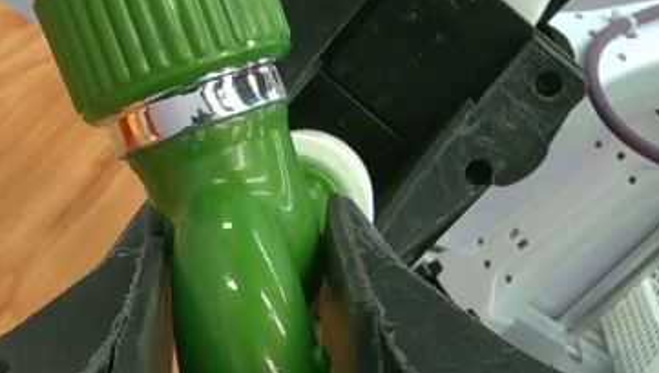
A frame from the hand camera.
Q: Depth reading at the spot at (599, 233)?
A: roughly 22.9 in
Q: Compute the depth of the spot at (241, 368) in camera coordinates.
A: roughly 4.4 in
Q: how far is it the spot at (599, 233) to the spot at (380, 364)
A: roughly 21.0 in
